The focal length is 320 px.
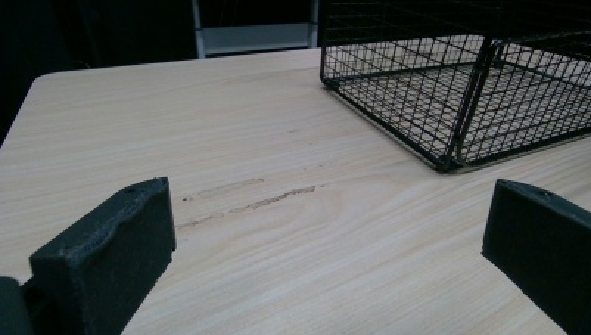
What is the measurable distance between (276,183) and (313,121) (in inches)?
4.25

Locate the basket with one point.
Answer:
(460, 84)

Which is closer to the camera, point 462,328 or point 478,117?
point 462,328

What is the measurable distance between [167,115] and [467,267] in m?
0.29

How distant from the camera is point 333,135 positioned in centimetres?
29.4

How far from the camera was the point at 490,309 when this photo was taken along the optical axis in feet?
0.49

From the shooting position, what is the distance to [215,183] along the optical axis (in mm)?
230

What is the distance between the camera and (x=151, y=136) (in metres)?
0.29

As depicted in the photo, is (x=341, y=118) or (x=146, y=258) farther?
(x=341, y=118)

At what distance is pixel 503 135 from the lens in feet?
0.93

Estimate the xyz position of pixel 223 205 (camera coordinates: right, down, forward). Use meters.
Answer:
(-0.047, 0.025, 0.210)

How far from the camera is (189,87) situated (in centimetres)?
38.8

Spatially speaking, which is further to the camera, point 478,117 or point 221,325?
point 478,117

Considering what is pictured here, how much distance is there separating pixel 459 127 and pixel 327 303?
0.16 m

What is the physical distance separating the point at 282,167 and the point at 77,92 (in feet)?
0.95

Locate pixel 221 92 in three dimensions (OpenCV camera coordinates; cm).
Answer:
(-8.7, -8.9, 37.8)

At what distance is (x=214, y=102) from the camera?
35.2 centimetres

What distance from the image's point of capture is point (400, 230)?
193mm
